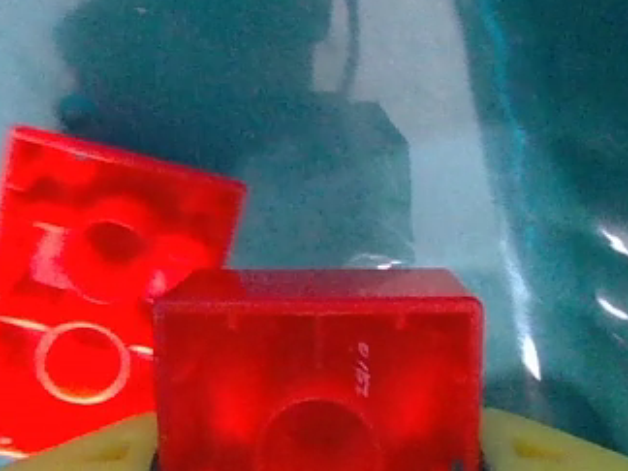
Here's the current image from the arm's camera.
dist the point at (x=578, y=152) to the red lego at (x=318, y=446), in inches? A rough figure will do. About 3 inches, straight-line.
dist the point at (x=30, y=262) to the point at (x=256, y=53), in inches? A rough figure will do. About 2 inches, straight-line.
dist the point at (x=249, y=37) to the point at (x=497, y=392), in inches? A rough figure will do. About 3 inches, straight-line.
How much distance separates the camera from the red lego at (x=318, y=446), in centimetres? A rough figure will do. Somewhere near 7 centimetres.
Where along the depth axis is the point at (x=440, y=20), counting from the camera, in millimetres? About 119 millimetres from the camera.
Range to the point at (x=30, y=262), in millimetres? That's 103 millimetres.
